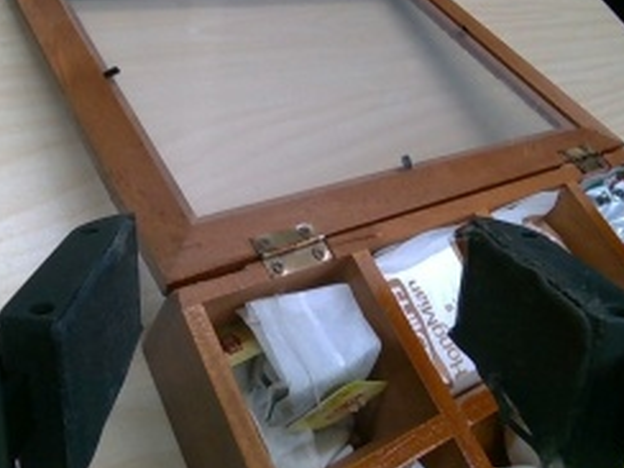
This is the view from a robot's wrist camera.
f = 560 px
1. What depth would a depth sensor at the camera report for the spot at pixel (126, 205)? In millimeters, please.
approx. 168 mm
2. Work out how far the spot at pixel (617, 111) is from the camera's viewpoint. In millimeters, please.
approx. 432 mm
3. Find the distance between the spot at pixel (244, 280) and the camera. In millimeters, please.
approx. 165 mm
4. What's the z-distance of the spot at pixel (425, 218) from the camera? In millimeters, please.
approx. 210 mm
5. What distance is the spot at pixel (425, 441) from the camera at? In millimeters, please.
approx. 163 mm
